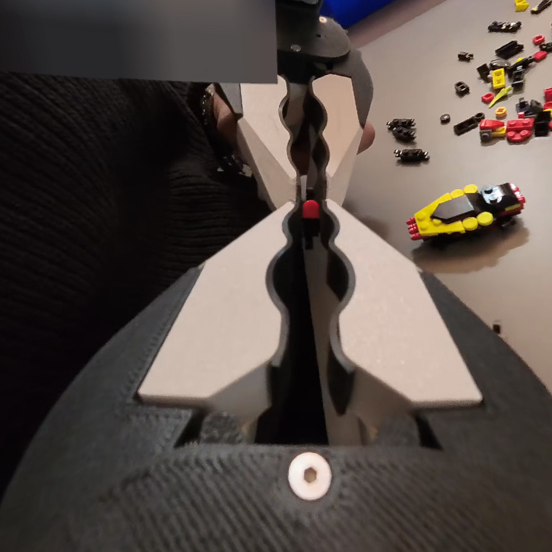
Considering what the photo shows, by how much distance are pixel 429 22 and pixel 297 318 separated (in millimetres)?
368

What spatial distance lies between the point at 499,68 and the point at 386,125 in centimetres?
10.0

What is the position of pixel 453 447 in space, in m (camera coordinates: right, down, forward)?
(0.029, 0.027, 0.058)

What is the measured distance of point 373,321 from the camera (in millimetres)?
79

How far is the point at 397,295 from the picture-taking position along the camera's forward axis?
8.5 centimetres

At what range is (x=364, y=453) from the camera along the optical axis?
0.06 metres

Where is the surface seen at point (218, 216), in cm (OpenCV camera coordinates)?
(-3.8, -4.3, 25.0)

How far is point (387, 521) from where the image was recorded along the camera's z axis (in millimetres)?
49

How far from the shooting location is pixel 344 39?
0.20m

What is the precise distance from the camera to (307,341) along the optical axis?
23.8 centimetres

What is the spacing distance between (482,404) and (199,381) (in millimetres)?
52

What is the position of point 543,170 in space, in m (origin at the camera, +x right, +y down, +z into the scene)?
(0.168, -0.066, 0.197)

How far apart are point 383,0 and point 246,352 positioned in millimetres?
549

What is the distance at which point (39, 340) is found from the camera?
0.16 meters

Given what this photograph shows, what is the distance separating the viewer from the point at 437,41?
0.32 m

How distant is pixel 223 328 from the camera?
0.266 ft

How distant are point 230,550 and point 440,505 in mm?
27
